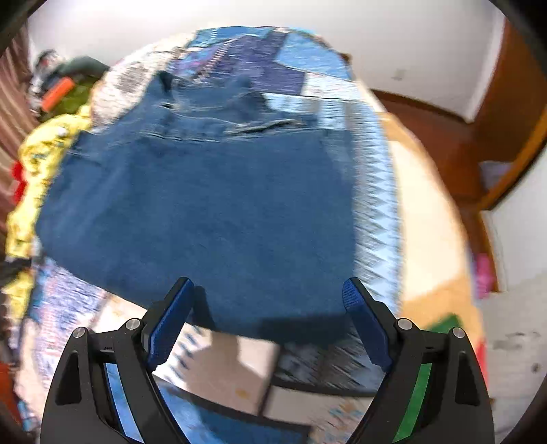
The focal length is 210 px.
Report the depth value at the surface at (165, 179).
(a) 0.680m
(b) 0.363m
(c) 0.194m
c
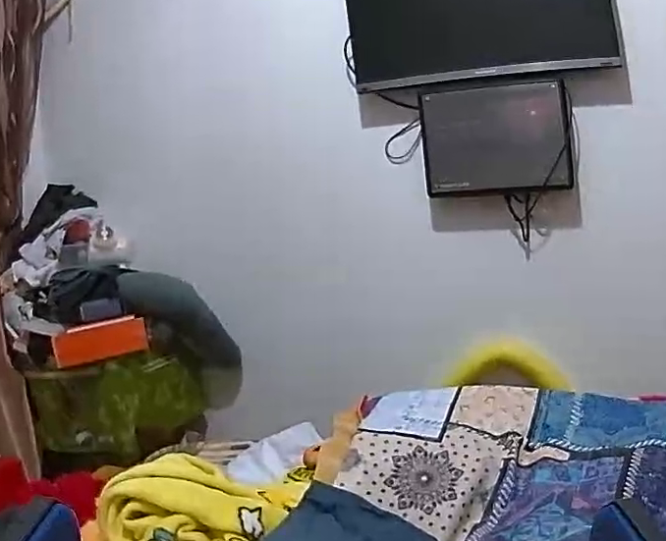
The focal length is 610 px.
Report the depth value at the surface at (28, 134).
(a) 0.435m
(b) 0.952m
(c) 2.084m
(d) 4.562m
c
